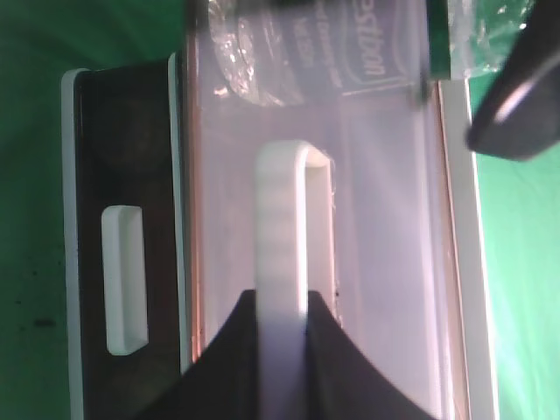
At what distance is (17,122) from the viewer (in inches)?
12.60

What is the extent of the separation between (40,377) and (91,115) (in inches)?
7.50

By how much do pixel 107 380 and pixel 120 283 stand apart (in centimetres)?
8.0

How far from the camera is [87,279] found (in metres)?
0.298

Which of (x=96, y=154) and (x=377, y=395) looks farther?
(x=96, y=154)

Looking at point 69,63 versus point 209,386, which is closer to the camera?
point 209,386

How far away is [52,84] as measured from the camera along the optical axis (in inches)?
13.69

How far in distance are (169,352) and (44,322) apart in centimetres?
10.4

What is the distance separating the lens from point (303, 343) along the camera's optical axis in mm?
96

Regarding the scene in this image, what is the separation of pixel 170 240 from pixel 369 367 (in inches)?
8.79

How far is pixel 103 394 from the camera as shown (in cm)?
29.7

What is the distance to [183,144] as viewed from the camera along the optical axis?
10.81 inches

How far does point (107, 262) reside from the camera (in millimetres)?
267

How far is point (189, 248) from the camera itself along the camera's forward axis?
0.875 ft

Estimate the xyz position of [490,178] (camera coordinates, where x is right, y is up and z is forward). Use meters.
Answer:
(0.210, 0.015, 0.435)

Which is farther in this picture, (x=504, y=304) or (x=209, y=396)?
(x=504, y=304)

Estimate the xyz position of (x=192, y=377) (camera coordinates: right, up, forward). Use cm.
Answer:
(-1.6, -3.2, 7.5)
